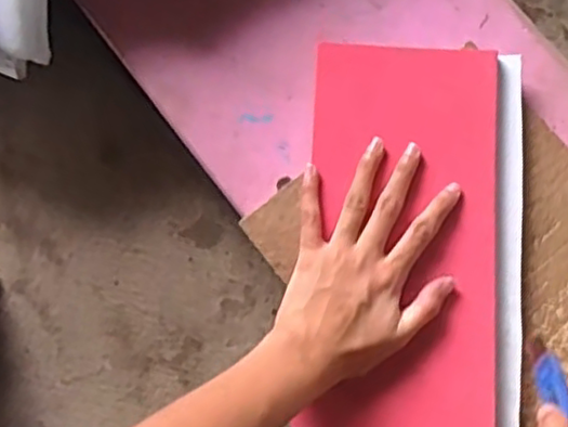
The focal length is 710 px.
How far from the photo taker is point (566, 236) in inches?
19.47

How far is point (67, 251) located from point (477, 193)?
13.61 inches

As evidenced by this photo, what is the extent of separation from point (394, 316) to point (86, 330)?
275 mm

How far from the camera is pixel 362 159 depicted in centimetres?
49.4

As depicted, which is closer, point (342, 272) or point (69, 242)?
point (342, 272)

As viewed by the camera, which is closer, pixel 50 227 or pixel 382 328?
pixel 382 328

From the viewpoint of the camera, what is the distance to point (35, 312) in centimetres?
61.6

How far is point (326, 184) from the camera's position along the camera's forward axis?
1.644ft

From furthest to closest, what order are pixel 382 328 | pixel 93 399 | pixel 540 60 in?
1. pixel 93 399
2. pixel 540 60
3. pixel 382 328

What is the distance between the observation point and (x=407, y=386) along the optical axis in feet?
1.543

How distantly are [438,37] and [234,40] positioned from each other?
0.532 feet

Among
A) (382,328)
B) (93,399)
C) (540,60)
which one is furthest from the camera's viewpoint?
(93,399)

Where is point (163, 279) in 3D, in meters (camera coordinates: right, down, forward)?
(-0.096, 0.053, 0.603)

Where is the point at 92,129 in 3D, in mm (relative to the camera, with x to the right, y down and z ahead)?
(-161, -72, 634)

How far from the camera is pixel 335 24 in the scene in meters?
0.557

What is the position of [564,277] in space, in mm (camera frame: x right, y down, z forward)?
(200, 47, 489)

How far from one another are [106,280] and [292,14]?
26.5 cm

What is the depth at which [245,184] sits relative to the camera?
54.1 centimetres

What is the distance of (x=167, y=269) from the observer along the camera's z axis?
0.605 m

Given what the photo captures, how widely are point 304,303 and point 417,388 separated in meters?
0.094

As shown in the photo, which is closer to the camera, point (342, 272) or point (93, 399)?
point (342, 272)

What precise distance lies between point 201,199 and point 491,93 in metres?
0.256

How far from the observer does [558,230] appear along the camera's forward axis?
0.496 meters
